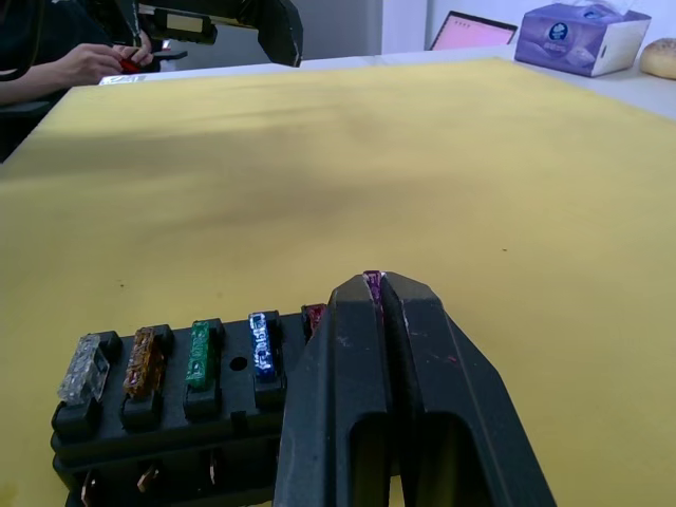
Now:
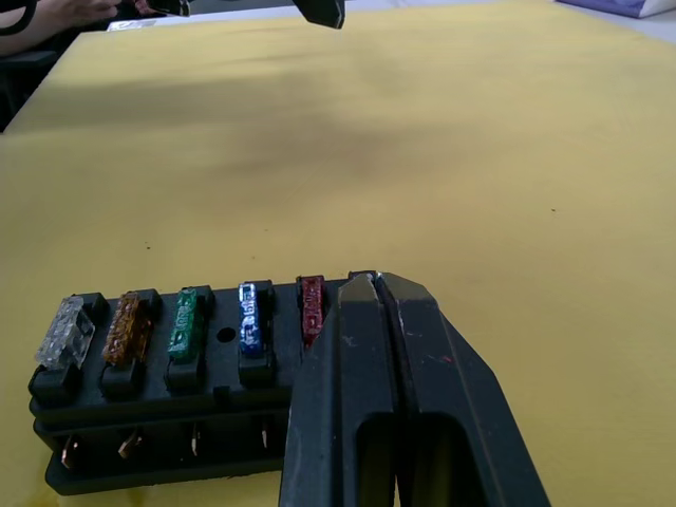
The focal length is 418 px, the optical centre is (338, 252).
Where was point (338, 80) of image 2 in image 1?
[317, 131]
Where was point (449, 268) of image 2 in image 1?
hidden
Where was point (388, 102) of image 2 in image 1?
[362, 152]
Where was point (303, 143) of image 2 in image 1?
[282, 189]
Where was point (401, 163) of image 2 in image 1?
[374, 207]
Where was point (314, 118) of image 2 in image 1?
[293, 166]
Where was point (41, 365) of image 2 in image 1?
on the gripper
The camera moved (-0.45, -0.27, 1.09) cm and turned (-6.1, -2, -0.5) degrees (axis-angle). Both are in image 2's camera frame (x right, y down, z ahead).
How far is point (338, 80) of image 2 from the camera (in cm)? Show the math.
In image 1: (317, 131)
Lens distortion: small
With the camera's turn undone = (317, 131) rotated by (6.1, 2, 0.5) degrees = (332, 81)
Disparity in x = 332 - 338 = -6 px, too small to triangulate
Depth by eye ≈ 29.5 cm
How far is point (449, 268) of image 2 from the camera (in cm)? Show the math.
In image 1: hidden, so can't triangulate
Depth by eye ≈ 15.3 cm
